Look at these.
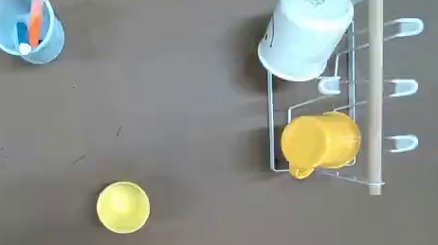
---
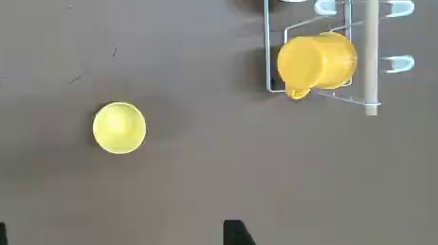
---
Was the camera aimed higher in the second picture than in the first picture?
no
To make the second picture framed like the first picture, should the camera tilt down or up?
up
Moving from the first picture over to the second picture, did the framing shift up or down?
down
